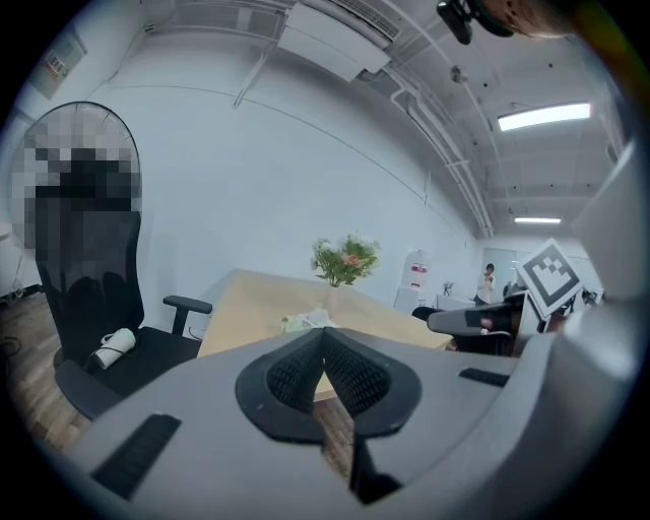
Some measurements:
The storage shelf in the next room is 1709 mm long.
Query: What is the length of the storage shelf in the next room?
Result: 1709 mm
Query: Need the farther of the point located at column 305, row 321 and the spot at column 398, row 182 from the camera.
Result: the spot at column 398, row 182
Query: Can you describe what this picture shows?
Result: A fisheye view past a gripper's dark fingers shows a white-walled room with a light wooden table, a bunch of flowers, a black office chair on the left, and a person in the background.
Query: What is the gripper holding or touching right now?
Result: The gripper doesn't appear to be holding or touching anything.
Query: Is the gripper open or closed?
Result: Nearly closed, with the fingertips together
